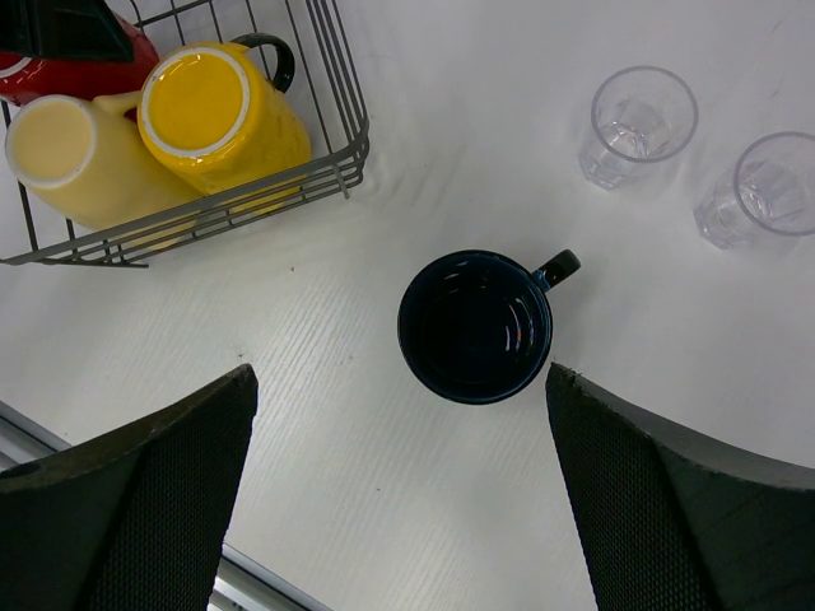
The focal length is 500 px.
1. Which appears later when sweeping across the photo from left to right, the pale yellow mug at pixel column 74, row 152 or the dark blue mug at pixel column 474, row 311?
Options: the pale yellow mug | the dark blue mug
the dark blue mug
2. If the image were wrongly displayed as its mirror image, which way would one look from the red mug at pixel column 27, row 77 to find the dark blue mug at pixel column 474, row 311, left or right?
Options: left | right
left
